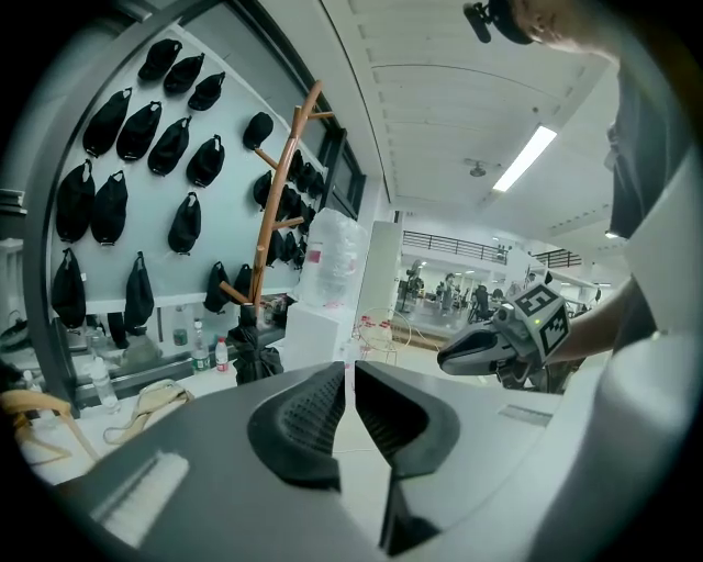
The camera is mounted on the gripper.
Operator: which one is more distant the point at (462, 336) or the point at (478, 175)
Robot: the point at (478, 175)
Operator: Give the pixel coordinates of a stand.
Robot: (276, 189)
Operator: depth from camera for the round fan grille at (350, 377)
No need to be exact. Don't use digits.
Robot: round fan grille not found
